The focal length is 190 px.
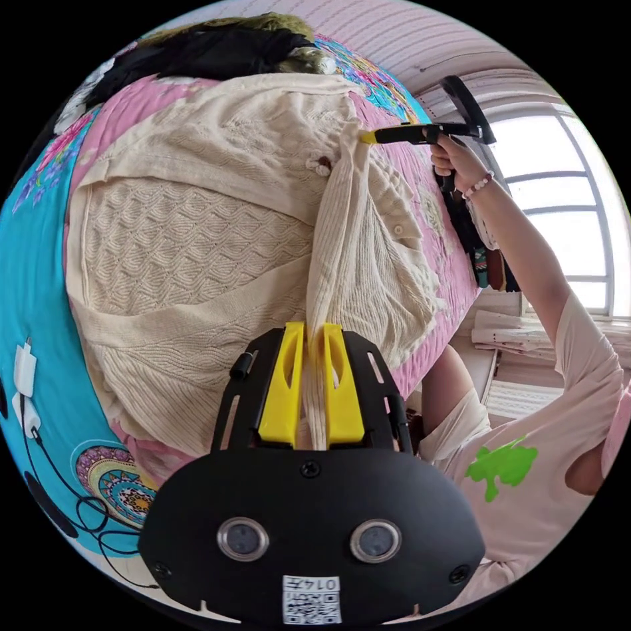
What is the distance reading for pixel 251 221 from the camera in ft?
0.628

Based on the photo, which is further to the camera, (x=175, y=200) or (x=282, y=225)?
(x=282, y=225)

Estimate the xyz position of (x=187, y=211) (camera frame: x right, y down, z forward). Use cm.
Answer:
(-13.4, -11.0, 15.1)

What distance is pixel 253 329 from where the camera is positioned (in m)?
0.182

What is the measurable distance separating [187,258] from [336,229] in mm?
160

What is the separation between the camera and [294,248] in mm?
221

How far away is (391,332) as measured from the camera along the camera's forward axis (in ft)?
0.821

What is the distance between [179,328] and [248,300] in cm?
7.3

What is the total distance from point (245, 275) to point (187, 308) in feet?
0.230

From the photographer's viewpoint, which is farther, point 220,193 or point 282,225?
point 282,225

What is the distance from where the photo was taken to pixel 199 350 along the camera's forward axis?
154 mm

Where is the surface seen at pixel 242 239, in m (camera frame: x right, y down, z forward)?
(-0.081, -0.084, 0.188)

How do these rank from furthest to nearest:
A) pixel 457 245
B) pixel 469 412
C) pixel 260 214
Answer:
pixel 457 245, pixel 469 412, pixel 260 214

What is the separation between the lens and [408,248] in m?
0.352

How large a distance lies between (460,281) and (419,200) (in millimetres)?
384

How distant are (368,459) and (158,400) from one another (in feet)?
0.602

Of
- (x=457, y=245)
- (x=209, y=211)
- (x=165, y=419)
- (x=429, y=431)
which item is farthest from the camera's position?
(x=457, y=245)

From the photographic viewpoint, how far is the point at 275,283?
0.203 m

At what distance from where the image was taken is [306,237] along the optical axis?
0.747 feet

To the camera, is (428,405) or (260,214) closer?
(260,214)

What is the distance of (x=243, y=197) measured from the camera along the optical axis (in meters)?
0.180

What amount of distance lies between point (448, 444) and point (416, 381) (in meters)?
0.249

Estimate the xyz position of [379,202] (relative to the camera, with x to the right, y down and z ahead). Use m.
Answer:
(0.117, -0.210, 0.299)
